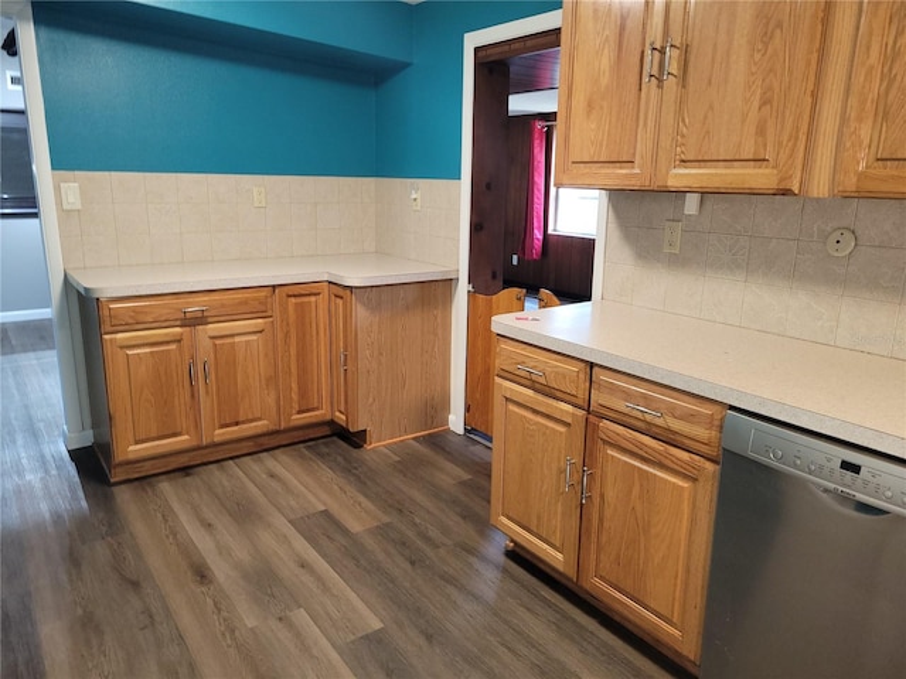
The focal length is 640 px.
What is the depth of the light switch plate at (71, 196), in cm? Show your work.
Endpoints: (70, 182), (70, 210)
Actual size ~ 13.0 cm
Size in the image = 210 - 182 = 28 px
Distance = focal length * actual size / size in the image = 640 * 13.0 / 28 = 297.1 cm
